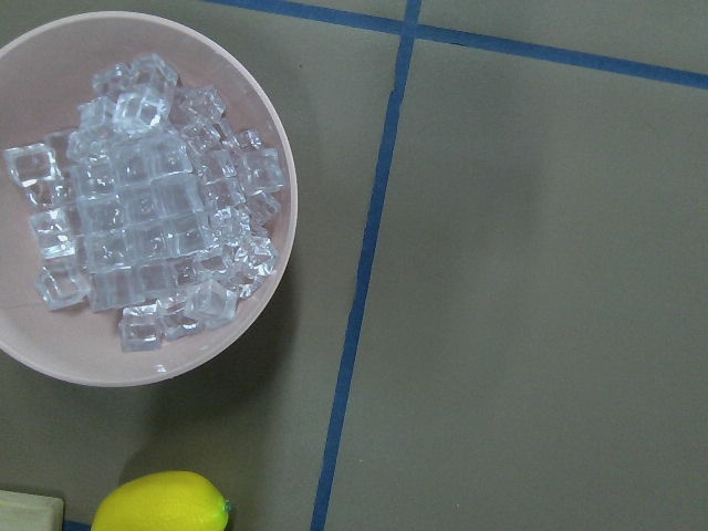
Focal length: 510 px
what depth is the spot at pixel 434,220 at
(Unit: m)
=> 0.37 m.
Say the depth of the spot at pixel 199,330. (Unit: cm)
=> 32 cm.
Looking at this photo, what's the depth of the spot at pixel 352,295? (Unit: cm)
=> 37 cm.
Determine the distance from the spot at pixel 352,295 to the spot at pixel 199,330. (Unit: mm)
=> 108 mm.
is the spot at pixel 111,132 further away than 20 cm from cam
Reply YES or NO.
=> YES.
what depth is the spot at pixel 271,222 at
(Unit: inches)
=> 13 in.
